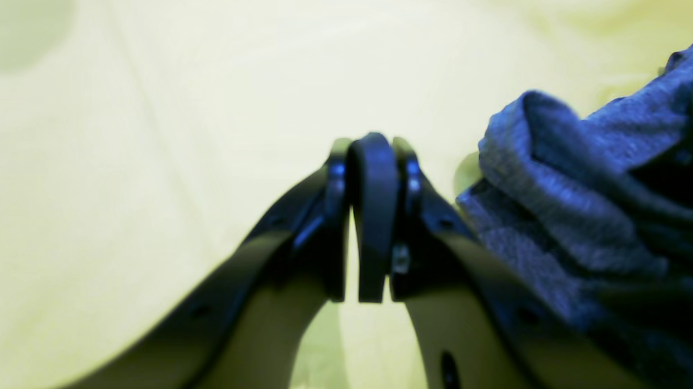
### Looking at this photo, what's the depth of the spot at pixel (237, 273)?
0.071 m.

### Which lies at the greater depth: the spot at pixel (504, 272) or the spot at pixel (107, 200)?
The spot at pixel (107, 200).

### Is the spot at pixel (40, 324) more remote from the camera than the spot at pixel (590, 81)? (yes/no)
No.

